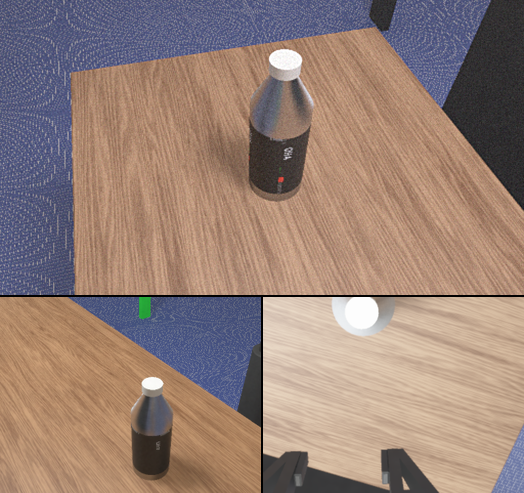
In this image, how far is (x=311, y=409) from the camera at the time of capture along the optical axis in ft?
1.968

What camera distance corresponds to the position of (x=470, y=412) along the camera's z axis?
2.005 ft

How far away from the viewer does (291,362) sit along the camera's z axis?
576 millimetres

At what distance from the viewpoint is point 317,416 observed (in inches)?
23.76

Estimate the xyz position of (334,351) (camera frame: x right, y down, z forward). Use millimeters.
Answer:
(-81, -60, 573)

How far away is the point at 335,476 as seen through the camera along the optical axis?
1.092 m

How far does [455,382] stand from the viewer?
595 millimetres

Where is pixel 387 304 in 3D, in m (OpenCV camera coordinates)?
(-0.006, -0.090, 0.415)

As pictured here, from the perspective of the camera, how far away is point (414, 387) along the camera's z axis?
23.43 inches

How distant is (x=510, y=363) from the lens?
0.589 m

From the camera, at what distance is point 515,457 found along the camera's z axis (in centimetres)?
142.9

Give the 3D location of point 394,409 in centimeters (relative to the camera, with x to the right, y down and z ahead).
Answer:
(0.1, 2.1, 60.5)
